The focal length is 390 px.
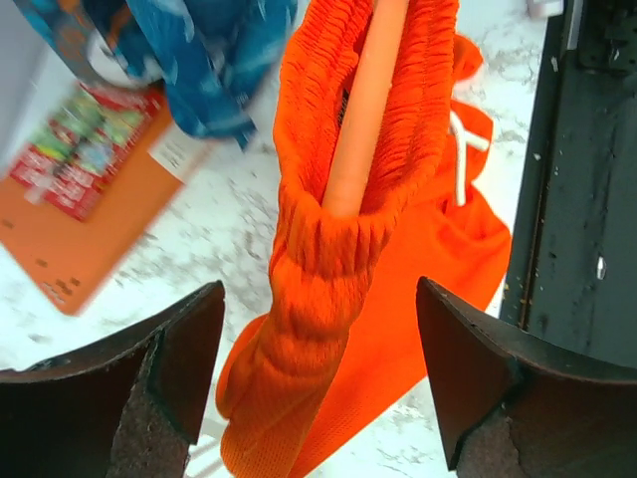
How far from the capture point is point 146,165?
50.8 cm

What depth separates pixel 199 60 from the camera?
1.149ft

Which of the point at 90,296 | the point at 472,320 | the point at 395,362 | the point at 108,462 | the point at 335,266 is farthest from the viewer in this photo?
the point at 90,296

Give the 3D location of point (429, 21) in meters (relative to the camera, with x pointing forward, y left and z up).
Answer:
(0.207, -0.056, 0.117)

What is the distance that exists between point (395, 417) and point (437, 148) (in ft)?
1.093

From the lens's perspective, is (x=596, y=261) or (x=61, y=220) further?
(x=61, y=220)

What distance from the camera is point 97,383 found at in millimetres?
66

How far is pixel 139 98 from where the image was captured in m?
0.513

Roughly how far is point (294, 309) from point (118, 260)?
1.454 feet

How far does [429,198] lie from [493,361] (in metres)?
0.344

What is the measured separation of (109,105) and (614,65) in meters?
0.625

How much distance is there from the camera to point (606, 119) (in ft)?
1.430

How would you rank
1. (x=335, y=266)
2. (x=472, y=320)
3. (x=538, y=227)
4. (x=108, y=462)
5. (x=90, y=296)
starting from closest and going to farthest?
(x=108, y=462) < (x=472, y=320) < (x=335, y=266) < (x=538, y=227) < (x=90, y=296)

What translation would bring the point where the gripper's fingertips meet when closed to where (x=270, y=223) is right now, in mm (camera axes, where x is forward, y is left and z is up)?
(333, 65, 39)

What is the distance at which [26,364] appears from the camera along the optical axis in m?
0.500

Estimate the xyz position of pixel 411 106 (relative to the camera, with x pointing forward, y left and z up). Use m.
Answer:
(0.195, -0.044, 0.067)

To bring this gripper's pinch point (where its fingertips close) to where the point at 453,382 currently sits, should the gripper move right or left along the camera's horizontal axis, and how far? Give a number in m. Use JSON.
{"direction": "right", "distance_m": 0.037}

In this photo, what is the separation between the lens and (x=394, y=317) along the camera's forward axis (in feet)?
1.310

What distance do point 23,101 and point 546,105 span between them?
28.95 inches

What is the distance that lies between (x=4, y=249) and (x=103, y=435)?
0.621 m

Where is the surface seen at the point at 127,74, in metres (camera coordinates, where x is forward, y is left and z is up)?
(0.426, 0.216, 0.183)

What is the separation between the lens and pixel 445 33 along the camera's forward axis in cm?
20.5

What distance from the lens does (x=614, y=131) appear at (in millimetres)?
432

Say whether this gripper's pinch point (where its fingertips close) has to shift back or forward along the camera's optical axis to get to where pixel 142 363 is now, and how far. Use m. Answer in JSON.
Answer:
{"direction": "back", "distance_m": 0.067}

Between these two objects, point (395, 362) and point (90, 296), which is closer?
point (395, 362)

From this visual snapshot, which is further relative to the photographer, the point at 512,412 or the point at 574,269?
the point at 574,269

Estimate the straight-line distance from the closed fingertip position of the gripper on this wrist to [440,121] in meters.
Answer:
0.103
